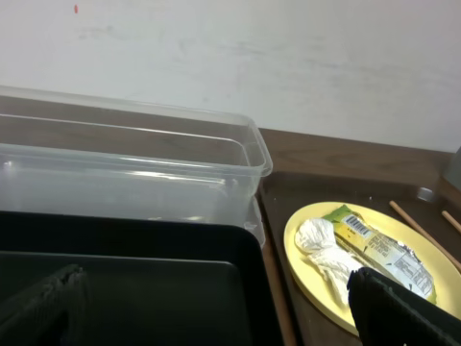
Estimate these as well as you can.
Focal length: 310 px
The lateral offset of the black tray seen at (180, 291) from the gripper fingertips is 34 mm left.
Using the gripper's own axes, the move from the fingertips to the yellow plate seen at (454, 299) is 228 mm right, 168 mm down and 145 mm forward.
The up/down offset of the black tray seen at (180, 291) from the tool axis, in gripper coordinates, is 139 mm down.
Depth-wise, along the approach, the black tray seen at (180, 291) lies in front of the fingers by 128 mm.
